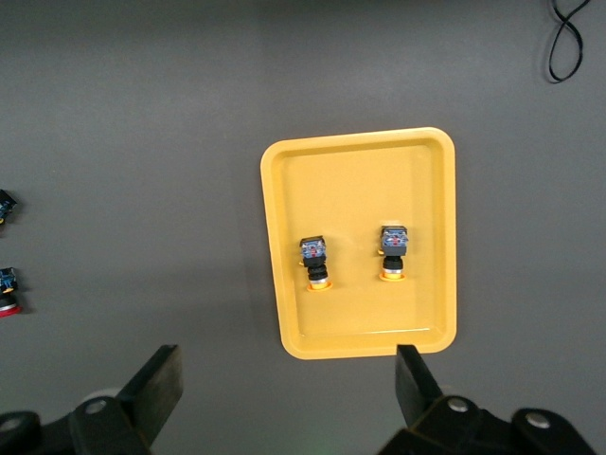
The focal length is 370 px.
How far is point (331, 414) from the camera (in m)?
0.620
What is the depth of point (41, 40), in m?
0.519
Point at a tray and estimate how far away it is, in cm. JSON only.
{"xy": [333, 187], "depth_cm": 53.3}
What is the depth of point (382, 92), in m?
0.505
